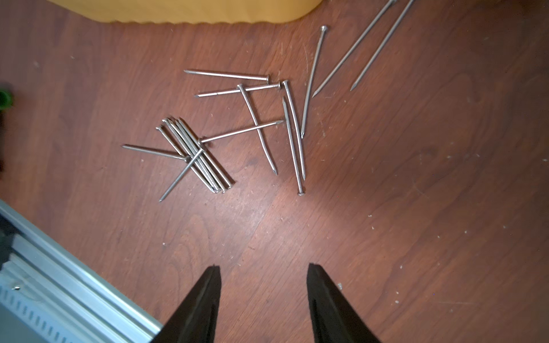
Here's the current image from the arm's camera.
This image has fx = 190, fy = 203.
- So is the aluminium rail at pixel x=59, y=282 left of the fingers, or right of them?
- The aluminium rail at pixel x=59, y=282 is positioned to the gripper's left.
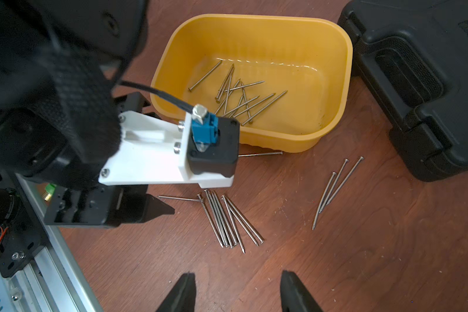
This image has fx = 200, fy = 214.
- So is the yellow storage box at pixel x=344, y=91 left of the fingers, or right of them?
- The yellow storage box at pixel x=344, y=91 is positioned to the gripper's right.
